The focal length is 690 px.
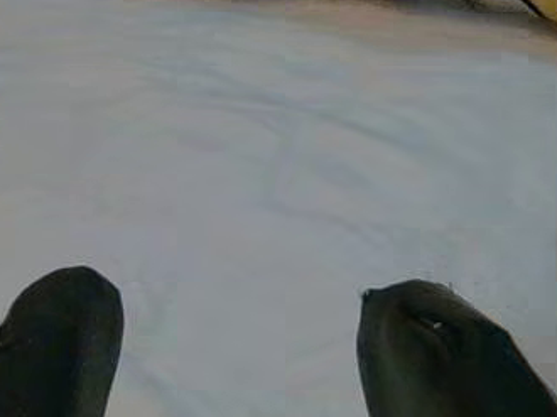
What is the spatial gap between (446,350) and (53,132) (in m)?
0.376

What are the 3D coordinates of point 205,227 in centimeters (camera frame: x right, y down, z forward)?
(-3.8, 1.0, 35.1)

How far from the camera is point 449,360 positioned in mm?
80

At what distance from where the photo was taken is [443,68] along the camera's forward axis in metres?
0.443

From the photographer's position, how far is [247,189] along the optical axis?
14.55 inches

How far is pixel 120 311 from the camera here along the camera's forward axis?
10.3 cm

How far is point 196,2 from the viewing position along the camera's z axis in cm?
52.8

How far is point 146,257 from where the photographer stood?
33.6 centimetres

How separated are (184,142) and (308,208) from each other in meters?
0.091

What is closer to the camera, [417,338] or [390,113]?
[417,338]

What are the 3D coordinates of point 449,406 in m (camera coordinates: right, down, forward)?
(0.018, 0.021, 0.075)

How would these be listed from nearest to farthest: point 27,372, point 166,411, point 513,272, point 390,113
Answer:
point 27,372, point 166,411, point 513,272, point 390,113

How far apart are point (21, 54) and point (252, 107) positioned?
19.3cm

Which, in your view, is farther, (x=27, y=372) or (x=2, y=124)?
(x=2, y=124)

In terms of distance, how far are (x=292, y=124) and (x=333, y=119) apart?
0.023m

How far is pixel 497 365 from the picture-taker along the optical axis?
77 millimetres

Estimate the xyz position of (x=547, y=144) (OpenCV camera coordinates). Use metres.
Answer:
(0.140, -0.033, 0.388)

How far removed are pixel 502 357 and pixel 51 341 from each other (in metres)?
0.050

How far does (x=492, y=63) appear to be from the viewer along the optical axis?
44.4 centimetres

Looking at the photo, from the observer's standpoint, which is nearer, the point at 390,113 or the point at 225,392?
the point at 225,392

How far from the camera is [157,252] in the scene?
1.111ft

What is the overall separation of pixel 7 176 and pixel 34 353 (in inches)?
13.55

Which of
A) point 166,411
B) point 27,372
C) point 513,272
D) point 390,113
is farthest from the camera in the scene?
point 390,113
